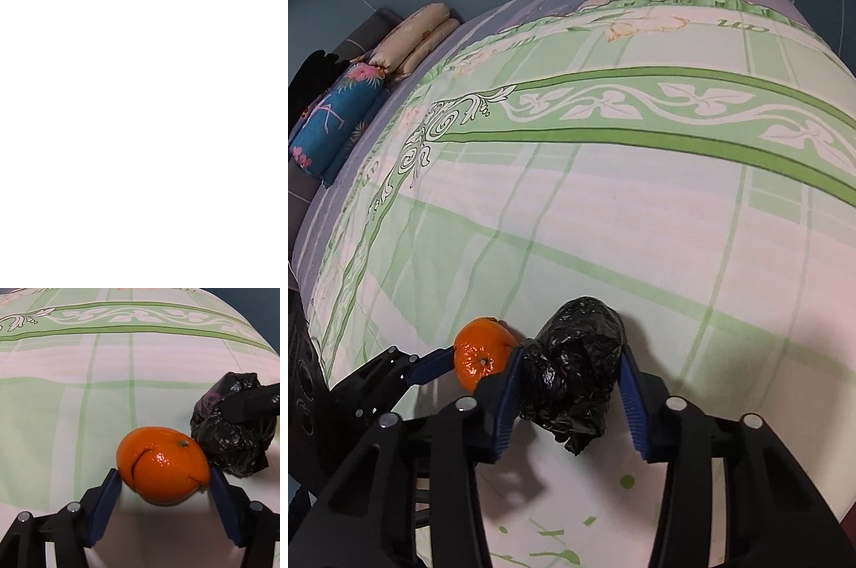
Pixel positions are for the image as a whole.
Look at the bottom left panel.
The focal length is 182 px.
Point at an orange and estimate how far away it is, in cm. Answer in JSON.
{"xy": [162, 465], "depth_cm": 9.8}
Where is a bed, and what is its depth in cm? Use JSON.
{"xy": [46, 408], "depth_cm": 13.5}
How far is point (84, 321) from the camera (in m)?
0.213
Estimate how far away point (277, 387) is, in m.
0.085
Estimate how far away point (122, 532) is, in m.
0.100
